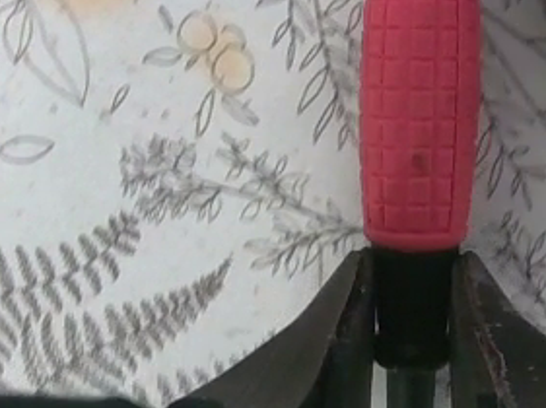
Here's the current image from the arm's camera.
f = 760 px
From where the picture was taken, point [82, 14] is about 16.7 cm away.
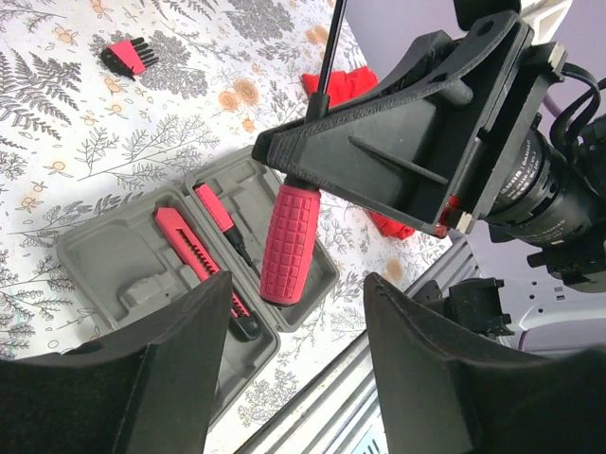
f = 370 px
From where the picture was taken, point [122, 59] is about 38.3 cm away.
